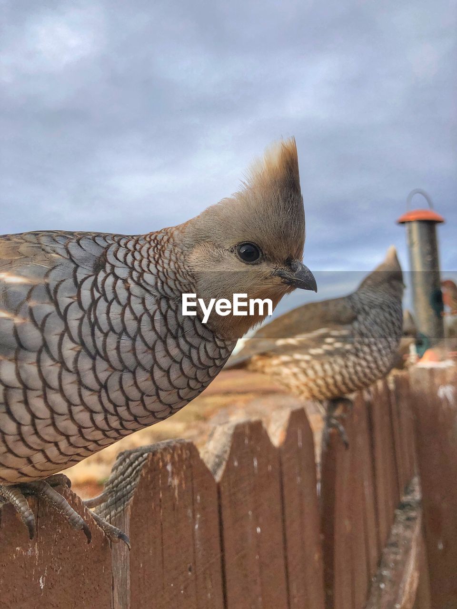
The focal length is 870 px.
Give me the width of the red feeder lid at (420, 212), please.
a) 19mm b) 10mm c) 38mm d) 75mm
d

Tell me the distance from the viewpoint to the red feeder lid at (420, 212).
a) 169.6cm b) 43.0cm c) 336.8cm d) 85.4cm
a

